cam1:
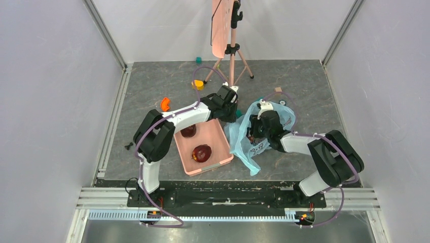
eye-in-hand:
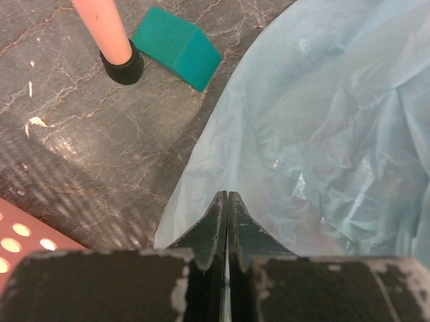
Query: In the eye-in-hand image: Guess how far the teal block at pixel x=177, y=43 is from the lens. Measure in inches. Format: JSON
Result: {"result_in": 6.0}
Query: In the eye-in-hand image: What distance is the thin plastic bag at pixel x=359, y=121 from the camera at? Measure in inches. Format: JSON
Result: {"result_in": 6.8}
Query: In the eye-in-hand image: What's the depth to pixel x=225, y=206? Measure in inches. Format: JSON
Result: {"result_in": 4.7}
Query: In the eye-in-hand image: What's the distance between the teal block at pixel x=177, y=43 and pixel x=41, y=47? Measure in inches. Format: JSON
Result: {"result_in": 2.8}
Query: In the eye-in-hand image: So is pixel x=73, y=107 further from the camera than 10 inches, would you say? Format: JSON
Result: {"result": false}
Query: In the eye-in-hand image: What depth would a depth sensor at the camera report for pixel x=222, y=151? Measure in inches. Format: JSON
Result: {"result_in": 6.4}
